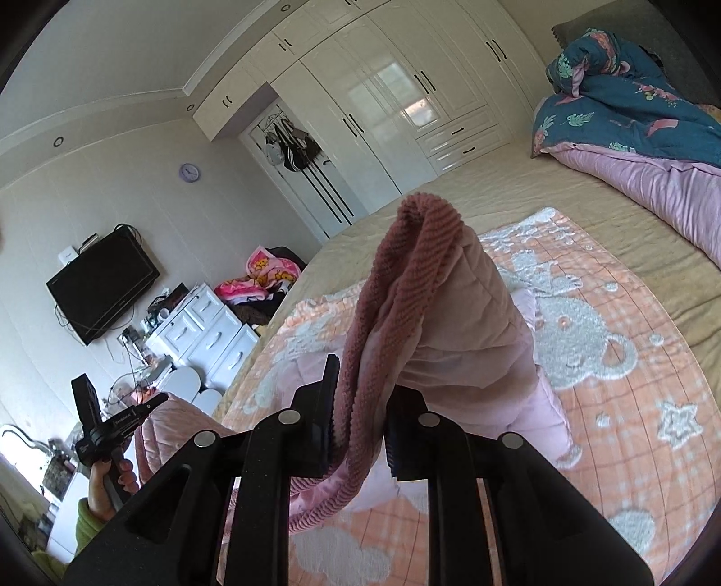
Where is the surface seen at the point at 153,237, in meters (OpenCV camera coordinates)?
(-1.638, -0.469, 1.723)

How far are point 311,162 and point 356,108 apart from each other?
3.314ft

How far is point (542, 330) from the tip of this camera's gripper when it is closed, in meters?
0.366

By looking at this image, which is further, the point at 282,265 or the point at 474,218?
the point at 282,265

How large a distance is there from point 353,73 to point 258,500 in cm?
282.7

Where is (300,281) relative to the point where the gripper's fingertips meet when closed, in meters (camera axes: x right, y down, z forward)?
(-0.311, -0.112, 1.314)

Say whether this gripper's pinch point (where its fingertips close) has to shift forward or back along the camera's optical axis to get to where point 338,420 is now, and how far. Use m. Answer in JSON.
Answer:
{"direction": "back", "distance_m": 0.049}

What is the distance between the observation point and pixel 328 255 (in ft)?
4.986

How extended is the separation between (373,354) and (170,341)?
1.721m

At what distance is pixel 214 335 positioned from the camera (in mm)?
1618

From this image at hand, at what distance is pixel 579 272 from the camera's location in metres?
0.377

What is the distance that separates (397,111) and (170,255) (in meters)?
2.321

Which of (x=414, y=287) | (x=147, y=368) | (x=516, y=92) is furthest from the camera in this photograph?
(x=516, y=92)

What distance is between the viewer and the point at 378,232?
1338mm

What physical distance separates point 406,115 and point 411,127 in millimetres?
128

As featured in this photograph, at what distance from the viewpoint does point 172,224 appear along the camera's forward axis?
6.286 ft

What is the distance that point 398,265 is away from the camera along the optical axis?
82 mm

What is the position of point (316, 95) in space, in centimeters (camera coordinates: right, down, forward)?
(-41.2, -192.9, 213.1)

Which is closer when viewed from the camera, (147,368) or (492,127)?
(147,368)

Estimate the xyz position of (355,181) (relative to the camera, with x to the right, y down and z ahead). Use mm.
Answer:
(-31, -1147, 2604)

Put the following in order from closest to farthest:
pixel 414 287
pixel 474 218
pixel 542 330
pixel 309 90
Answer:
1. pixel 414 287
2. pixel 542 330
3. pixel 474 218
4. pixel 309 90

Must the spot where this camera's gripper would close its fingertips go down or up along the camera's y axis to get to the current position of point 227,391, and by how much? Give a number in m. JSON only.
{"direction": "down", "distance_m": 0.317}

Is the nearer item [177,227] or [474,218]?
[474,218]

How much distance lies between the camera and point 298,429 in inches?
2.84

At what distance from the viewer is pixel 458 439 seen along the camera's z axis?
0.065 metres

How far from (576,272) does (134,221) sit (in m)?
2.535

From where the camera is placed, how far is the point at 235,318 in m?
1.798
